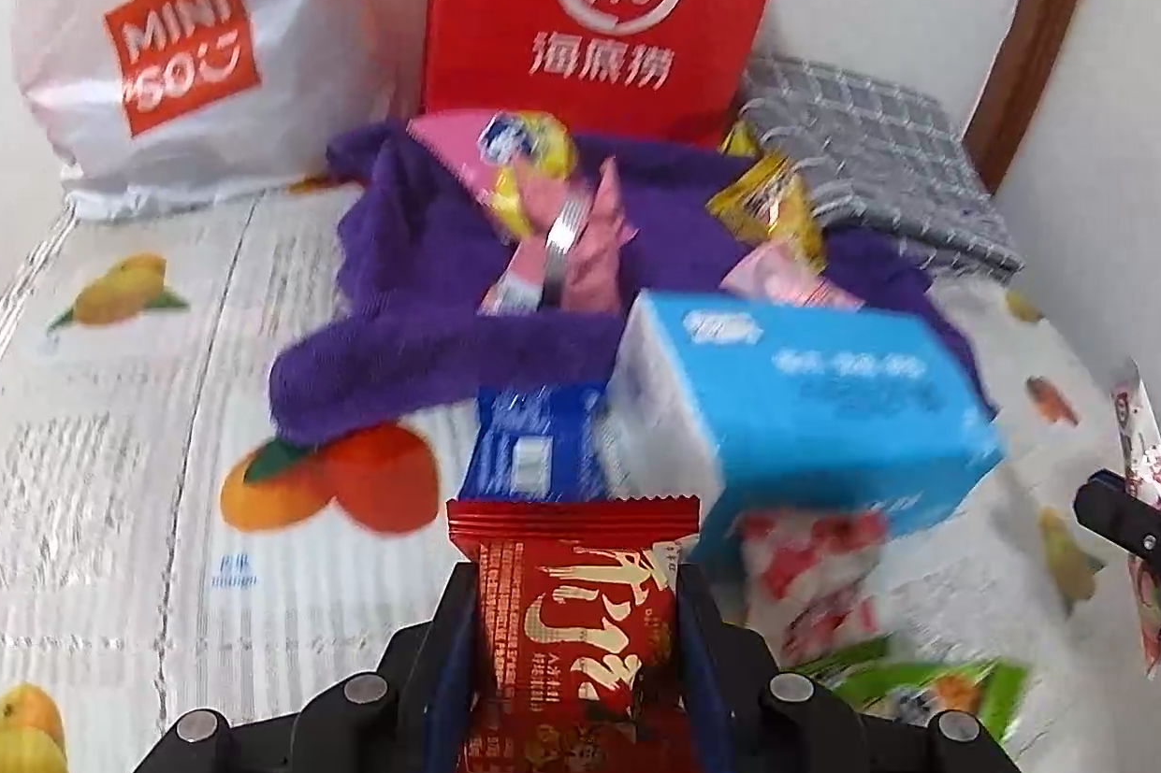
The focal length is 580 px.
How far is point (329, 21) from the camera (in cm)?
24.1
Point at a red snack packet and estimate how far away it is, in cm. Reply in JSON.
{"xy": [577, 739], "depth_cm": 9.5}
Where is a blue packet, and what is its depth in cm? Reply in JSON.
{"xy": [536, 439], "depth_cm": 20.5}
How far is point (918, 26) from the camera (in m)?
0.438
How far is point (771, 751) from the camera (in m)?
0.067
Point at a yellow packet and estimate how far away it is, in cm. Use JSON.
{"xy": [764, 204], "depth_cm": 32.5}
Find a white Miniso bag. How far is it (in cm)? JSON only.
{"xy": [193, 35], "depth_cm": 20.6}
